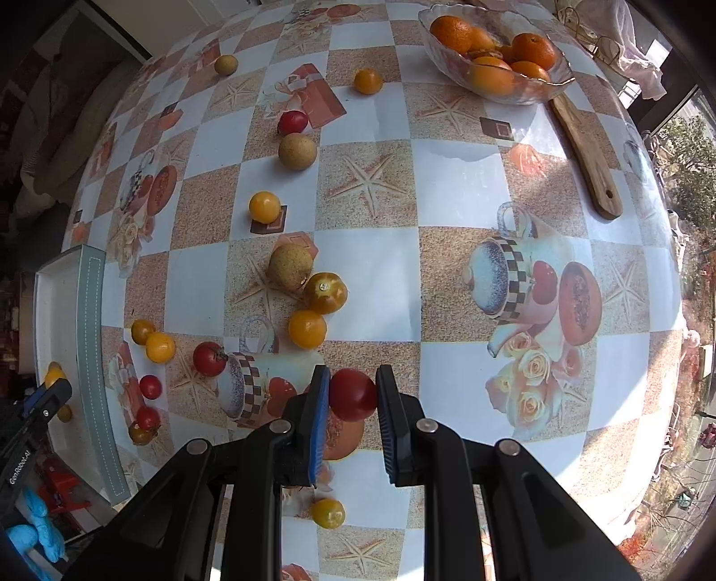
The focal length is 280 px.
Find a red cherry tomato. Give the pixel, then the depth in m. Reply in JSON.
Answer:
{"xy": [352, 394], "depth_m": 0.111}

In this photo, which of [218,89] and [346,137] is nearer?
[346,137]

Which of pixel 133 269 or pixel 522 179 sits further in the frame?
pixel 133 269

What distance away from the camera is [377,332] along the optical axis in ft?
0.508

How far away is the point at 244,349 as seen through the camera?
0.553ft

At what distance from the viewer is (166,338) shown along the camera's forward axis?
16.9 cm

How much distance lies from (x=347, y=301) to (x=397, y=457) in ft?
0.339

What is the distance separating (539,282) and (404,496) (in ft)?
0.520

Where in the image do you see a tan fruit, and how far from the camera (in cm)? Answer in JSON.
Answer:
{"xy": [290, 266], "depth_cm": 14.2}

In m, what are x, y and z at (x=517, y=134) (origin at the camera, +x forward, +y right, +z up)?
(0.147, 0.123, 0.127)

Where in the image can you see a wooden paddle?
[586,157]

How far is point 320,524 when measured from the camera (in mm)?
132

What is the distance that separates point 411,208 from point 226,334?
0.144 m

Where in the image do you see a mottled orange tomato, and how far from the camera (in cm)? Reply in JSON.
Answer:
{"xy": [326, 293], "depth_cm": 14.1}

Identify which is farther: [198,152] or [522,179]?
[198,152]

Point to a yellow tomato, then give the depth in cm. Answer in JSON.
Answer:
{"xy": [307, 329], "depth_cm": 14.5}

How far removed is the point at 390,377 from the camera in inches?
4.14

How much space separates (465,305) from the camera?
0.481 ft

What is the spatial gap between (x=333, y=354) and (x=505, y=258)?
0.117m

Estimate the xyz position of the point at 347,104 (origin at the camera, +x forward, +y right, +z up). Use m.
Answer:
(0.170, -0.003, 0.154)

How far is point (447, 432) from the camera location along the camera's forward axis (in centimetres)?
7.1

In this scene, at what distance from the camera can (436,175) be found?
0.155m
